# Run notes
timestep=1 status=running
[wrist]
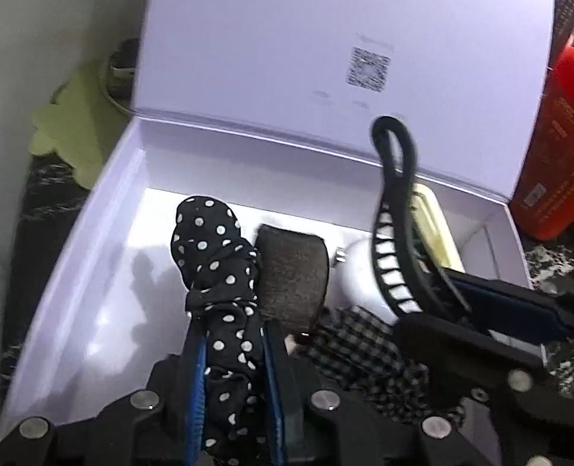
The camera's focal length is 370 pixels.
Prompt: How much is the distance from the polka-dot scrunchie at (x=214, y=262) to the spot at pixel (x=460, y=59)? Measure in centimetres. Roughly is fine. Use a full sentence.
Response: distance from the polka-dot scrunchie at (x=214, y=262) to the spot at pixel (x=460, y=59) is roughly 16 centimeters

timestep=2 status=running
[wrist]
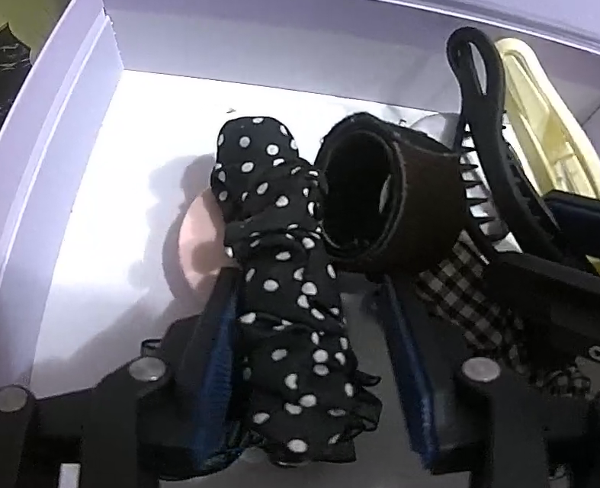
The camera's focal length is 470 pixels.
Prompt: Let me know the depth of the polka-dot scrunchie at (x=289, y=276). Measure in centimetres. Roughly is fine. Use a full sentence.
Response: The z-distance from the camera to the polka-dot scrunchie at (x=289, y=276) is 11 centimeters.

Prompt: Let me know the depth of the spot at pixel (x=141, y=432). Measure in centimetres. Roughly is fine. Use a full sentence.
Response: The distance between the camera and the spot at pixel (x=141, y=432) comes out to 7 centimeters.

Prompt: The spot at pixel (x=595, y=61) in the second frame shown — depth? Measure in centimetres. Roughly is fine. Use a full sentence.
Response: The z-distance from the camera to the spot at pixel (x=595, y=61) in the second frame shown is 15 centimeters.

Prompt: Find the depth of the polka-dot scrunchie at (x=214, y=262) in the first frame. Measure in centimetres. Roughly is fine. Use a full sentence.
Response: The estimated depth of the polka-dot scrunchie at (x=214, y=262) in the first frame from the camera is 12 centimeters.

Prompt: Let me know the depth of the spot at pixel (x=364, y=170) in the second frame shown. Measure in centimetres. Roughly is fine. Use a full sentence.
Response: The spot at pixel (x=364, y=170) in the second frame shown is at a depth of 13 centimeters.

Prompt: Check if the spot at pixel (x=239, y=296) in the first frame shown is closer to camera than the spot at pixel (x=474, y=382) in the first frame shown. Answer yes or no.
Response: No.

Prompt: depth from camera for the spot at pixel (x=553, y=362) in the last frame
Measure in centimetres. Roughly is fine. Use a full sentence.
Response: The range from the camera to the spot at pixel (x=553, y=362) in the last frame is 13 centimeters.

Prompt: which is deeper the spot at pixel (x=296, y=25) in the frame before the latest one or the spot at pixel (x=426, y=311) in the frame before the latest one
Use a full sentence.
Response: Between the spot at pixel (x=296, y=25) in the frame before the latest one and the spot at pixel (x=426, y=311) in the frame before the latest one, the one lying at greater depth is the spot at pixel (x=296, y=25) in the frame before the latest one.

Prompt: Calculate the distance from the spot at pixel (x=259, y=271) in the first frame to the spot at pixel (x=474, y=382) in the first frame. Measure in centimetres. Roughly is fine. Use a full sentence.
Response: As the crow flies, the spot at pixel (x=259, y=271) in the first frame to the spot at pixel (x=474, y=382) in the first frame is 8 centimeters.

